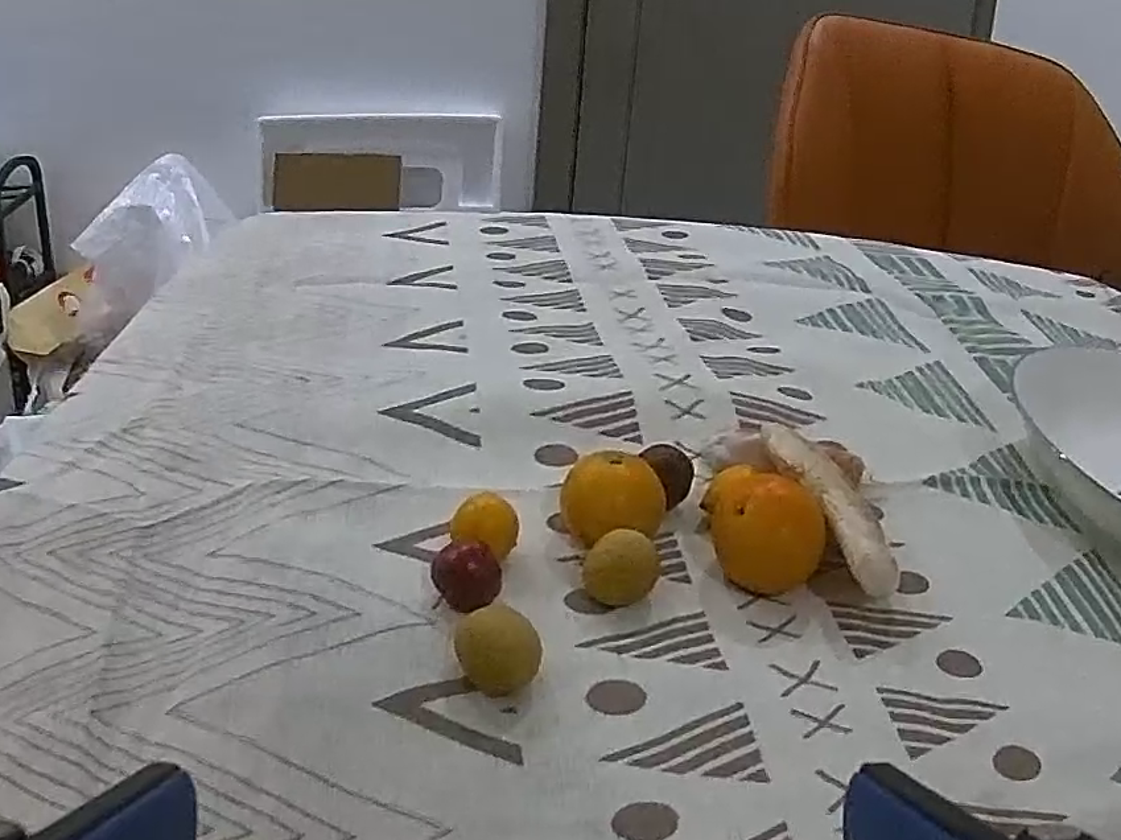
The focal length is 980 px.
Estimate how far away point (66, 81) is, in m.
1.619
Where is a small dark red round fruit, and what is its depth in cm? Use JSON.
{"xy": [465, 571], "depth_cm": 32.4}
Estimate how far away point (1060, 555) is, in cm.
37.7
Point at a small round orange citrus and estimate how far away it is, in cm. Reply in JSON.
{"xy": [611, 488], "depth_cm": 34.9}
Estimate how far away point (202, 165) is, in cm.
174.9
